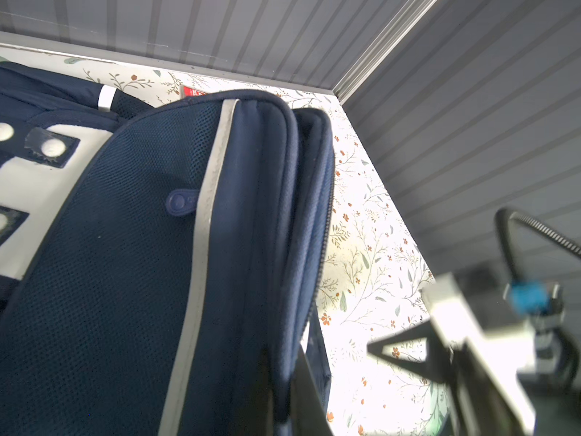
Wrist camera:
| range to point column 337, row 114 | 676 mm |
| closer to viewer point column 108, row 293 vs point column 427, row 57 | point column 108, row 293 |
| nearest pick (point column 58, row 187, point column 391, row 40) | point column 58, row 187 |
